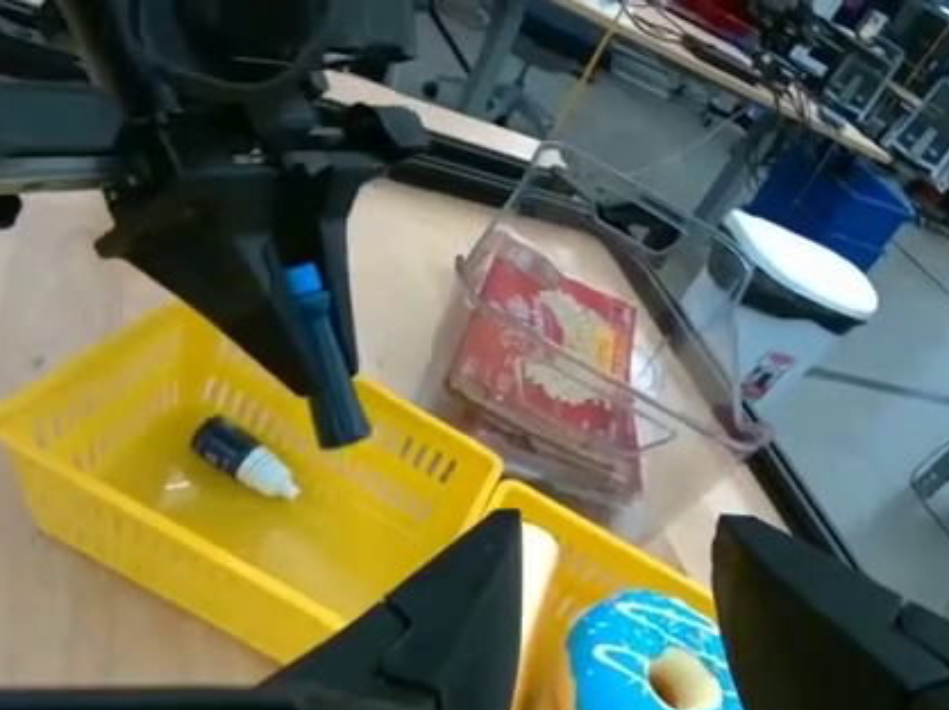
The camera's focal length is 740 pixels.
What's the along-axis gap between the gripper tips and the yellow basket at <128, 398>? Approx. 0.176 m.
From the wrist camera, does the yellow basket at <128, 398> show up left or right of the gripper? It's left for the yellow basket at <128, 398>.
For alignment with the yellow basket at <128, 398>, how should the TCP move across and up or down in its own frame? It's 0.175 m to the left and 0.041 m down in the gripper's frame.
